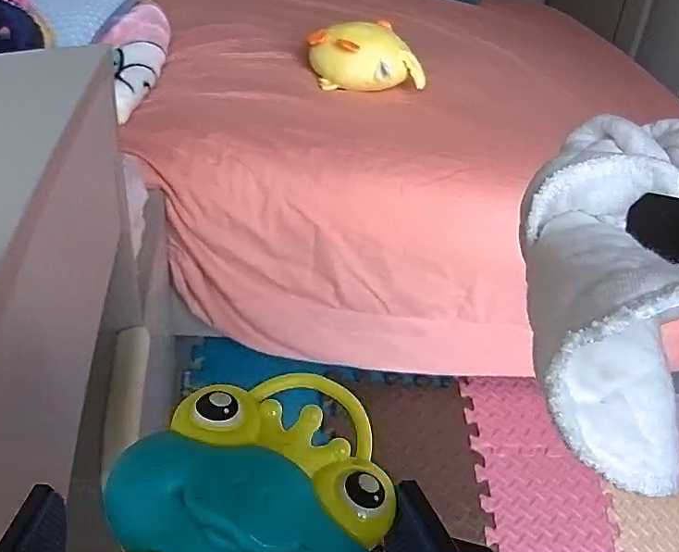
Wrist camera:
1. What's farther from the viewpoint: the point at (539, 424) or the point at (272, 455)?
the point at (539, 424)
2. the depth at the point at (117, 215)?
0.475 m
3. Kindly provide the distance between the teal-and-yellow plastic frog toy at (226, 544) and the point at (220, 456).
0.018 m
4. What depth would a depth sensor at the camera report for the teal-and-yellow plastic frog toy at (226, 544)?
0.085 m
5. Is the point at (229, 460) in excess of 0.07 m from the lens?
yes
6. Next: the point at (220, 456) or the point at (398, 402), which is closer to the camera?
the point at (220, 456)
7. What is the Euclidean distance between the point at (229, 460) and the point at (117, 215)?
0.425 m
8. The point at (539, 424) and the point at (398, 402): distance?
0.312 m
